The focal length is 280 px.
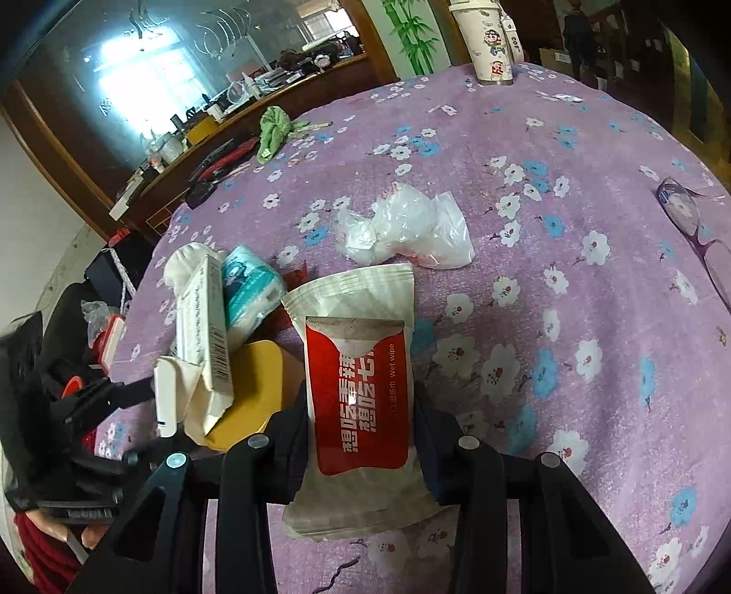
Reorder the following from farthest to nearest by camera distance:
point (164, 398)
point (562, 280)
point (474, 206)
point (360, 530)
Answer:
point (474, 206)
point (562, 280)
point (164, 398)
point (360, 530)

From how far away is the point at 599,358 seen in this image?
0.10 m

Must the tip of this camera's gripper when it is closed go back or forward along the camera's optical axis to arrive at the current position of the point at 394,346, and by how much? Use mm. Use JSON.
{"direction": "back", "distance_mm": 20}

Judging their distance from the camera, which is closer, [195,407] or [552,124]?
[195,407]

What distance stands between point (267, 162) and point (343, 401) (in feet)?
1.54

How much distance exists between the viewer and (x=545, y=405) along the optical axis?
106 mm

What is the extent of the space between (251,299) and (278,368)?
0.05 m

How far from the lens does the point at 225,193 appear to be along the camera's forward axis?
1.380 feet

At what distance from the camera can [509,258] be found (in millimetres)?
153

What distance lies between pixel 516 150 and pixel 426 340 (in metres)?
0.21

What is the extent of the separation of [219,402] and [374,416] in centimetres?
7.6

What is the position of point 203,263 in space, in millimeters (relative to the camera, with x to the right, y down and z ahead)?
(-106, -35, 167)

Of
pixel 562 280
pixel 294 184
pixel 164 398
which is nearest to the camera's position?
pixel 164 398

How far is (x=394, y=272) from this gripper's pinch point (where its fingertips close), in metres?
0.06

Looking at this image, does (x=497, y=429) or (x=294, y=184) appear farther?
(x=294, y=184)

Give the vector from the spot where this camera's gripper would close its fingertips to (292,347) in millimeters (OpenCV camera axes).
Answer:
(-46, -15, 52)

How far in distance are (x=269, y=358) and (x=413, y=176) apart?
206 millimetres

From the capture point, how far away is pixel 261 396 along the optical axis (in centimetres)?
13.3

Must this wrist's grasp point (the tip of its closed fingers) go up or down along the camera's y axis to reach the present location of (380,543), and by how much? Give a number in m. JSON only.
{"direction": "down", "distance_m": 0.073}

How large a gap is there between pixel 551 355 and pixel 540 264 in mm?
58

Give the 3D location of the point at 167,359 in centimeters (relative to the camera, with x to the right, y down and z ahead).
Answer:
(-9.2, 2.1, 11.0)

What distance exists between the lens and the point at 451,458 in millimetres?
72

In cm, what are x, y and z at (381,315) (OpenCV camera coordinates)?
(0.9, 0.0, 12.4)

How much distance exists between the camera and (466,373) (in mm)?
131

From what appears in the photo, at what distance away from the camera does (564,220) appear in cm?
14.7

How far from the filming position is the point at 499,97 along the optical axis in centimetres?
27.9

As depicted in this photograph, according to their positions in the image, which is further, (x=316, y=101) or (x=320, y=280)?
(x=316, y=101)
